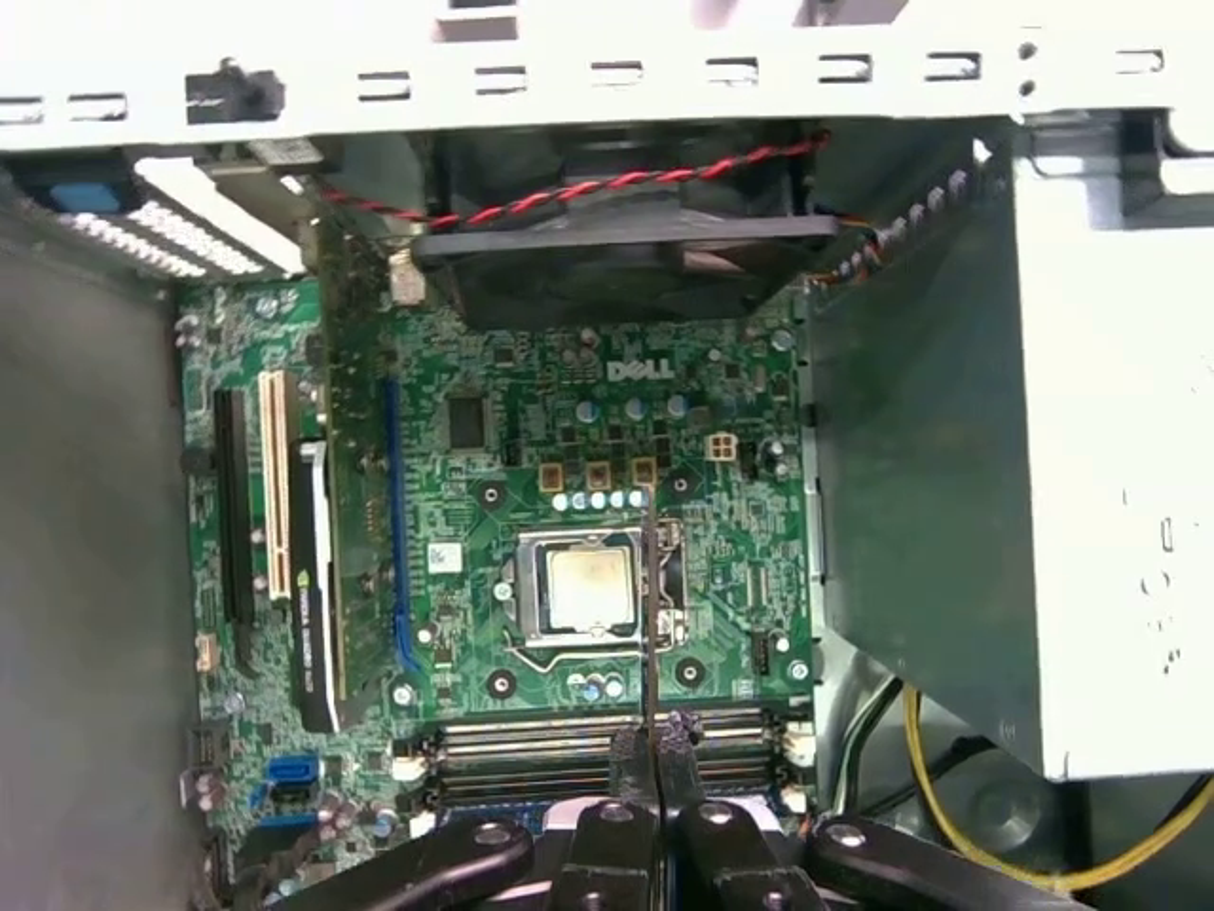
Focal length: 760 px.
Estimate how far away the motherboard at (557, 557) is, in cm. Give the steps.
Actual size ~ 24.4 cm
Opposite edges: (192, 560), (805, 555)
Apparent size = sqrt((805 - 192)**2 + (560 - 555)**2) = 613 px
Distance from the camera = focal length * actual size / apparent size = 760 * 24.4 / 613 = 30.3 cm
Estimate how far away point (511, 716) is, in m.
0.30
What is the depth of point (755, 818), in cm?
11.6
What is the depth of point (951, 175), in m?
0.19
